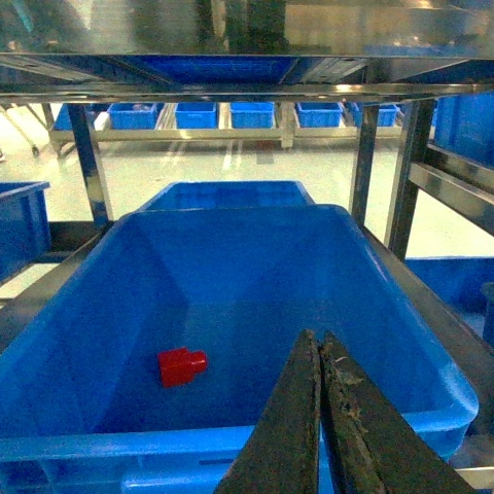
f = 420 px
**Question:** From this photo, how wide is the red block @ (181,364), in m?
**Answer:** 0.060 m.

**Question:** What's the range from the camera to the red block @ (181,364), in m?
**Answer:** 0.507 m.

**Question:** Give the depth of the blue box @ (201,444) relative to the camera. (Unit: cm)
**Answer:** 22.8 cm.

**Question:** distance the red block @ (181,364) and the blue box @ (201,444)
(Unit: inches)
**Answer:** 11.4 in.

